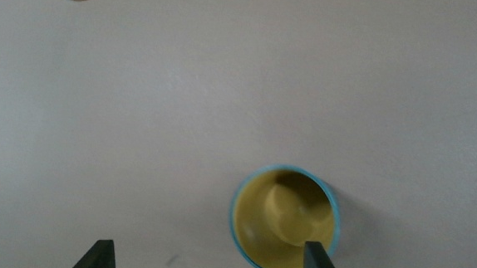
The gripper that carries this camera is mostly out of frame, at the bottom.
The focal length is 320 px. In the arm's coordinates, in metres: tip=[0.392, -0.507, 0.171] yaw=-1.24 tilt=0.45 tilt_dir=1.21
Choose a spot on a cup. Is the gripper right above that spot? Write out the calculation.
Cup: pixel (282, 207)
Going straight down, the gripper lands at: (281, 229)
Offset right in the image ≈ 0.002 m
Offset up in the image ≈ 0.022 m
Image right, in the arm's axes = (cos(yaw), sin(yaw)) = (cos(-1.24), sin(-1.24)) = (0.325, -0.946)
Image up, in the arm's axes = (-sin(yaw), cos(yaw)) = (0.946, 0.325)
Move = offset right · image right + offset up · image up = 0.002 · (0.325, -0.946) + 0.022 · (0.946, 0.325) = (0.021, 0.005) m
New position = tip + move = (0.392, -0.507) + (0.021, 0.005) = (0.413, -0.502) m
Distance to move = √(0.021² + 0.005²) = 0.022 m
Lined up (within 0.02 m)? 0.022 ≥ 0.02, so no
